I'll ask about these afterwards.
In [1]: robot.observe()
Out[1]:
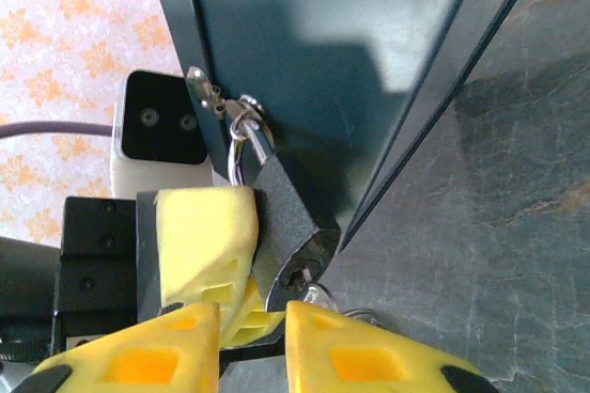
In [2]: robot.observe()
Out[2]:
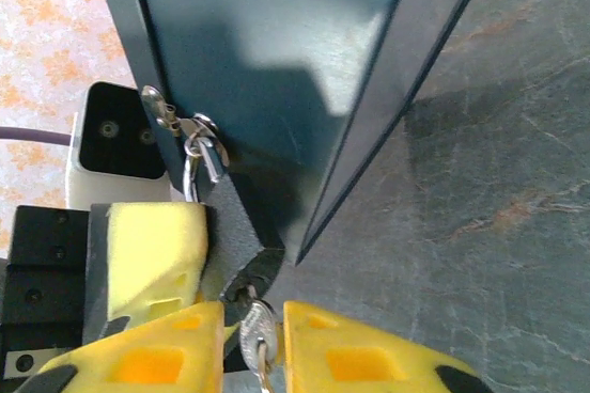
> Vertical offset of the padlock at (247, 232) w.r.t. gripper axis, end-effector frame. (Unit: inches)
That's 0.5 in up, gripper frame.
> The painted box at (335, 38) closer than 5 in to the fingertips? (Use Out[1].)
Yep.
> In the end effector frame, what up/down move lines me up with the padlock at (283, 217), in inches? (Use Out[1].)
Offset is 0.6 in up.
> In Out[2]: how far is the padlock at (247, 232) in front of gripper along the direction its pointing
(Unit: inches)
0.6 in along the approach axis.
